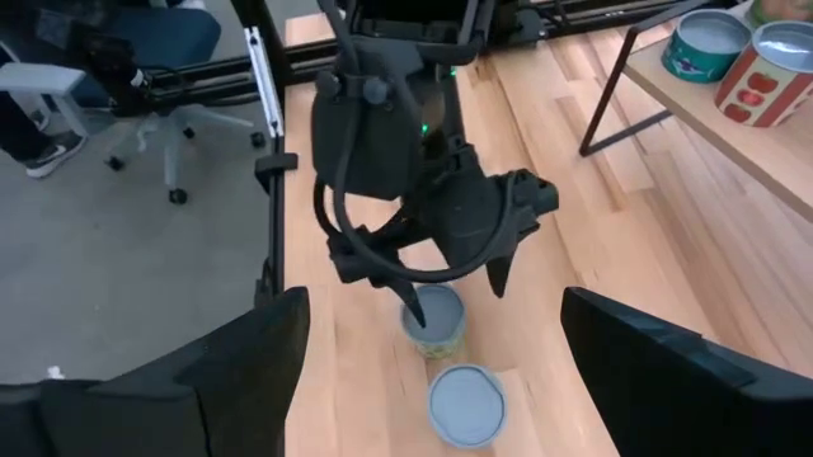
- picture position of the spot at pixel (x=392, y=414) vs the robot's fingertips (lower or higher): Lower.
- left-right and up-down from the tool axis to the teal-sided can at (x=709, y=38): Right 27.4 cm, then up 9.1 cm.
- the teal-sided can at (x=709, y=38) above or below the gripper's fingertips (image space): Above.
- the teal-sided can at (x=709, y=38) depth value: 37.9 cm.
